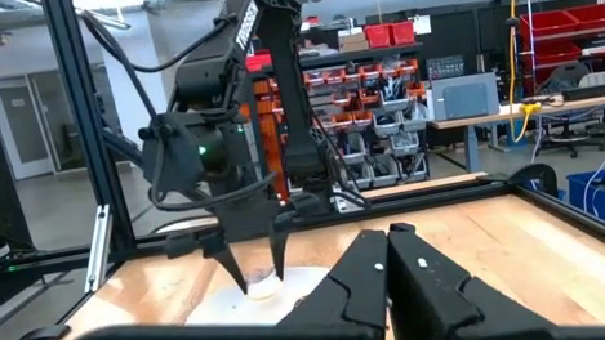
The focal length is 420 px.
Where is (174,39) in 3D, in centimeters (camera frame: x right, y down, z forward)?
(-143.1, -148.5, 487.1)

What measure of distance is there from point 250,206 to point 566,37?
11.874 feet

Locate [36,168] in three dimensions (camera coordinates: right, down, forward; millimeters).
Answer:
(-2749, -21, 4610)

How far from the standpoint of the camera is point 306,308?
2.51 inches

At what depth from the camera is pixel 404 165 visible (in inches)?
90.55

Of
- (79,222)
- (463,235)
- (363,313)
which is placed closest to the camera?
(363,313)

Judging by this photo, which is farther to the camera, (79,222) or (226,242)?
(79,222)

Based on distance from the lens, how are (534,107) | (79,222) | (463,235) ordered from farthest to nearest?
1. (79,222)
2. (534,107)
3. (463,235)

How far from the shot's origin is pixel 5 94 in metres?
4.47

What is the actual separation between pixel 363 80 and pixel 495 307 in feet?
7.36

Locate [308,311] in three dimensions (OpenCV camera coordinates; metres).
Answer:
(0.001, 0.021, 0.063)

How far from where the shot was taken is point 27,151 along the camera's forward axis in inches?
179.93

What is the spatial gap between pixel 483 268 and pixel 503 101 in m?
2.13

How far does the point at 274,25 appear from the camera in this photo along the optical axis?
25.72 inches

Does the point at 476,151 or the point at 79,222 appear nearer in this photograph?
the point at 476,151

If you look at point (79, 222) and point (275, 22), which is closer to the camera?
point (275, 22)

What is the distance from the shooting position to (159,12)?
189.32 inches

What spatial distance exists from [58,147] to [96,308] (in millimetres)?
4684

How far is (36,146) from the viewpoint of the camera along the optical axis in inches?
180.70

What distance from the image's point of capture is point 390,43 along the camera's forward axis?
2.15 m

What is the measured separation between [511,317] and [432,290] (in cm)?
1.3

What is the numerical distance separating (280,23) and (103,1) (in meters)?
4.75

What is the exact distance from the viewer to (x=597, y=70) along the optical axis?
2746 mm
